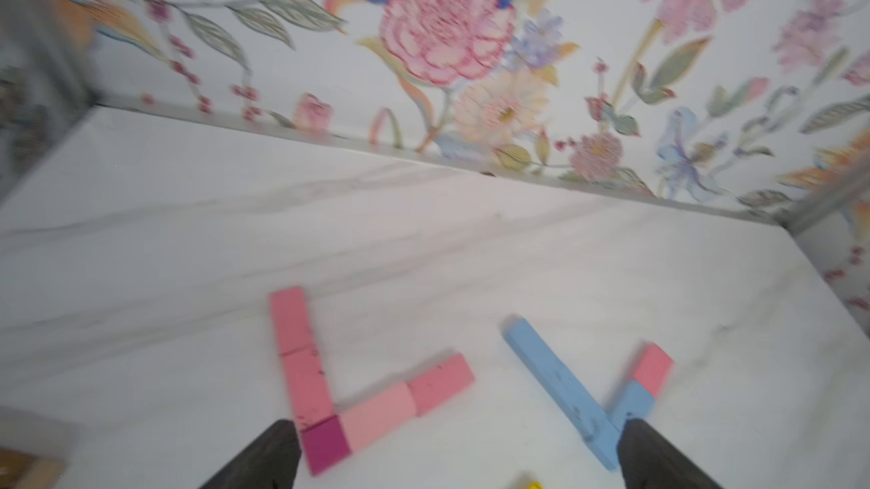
**Question:** Which is closer to the gripper's jaws: the pink brick seen at column 653, row 366, or the pink block seen at column 372, row 418?
A) the pink brick
B) the pink block
**Answer:** B)

**Question:** How far must the jaws travel forward to reach the level of the shorter block seen at column 322, row 439?
A) 4 inches
B) 9 inches
C) 18 inches
D) 38 inches
**Answer:** A)

**Question:** is the shorter block seen at column 322, row 439 left of the jaws
A) No
B) Yes
**Answer:** B)

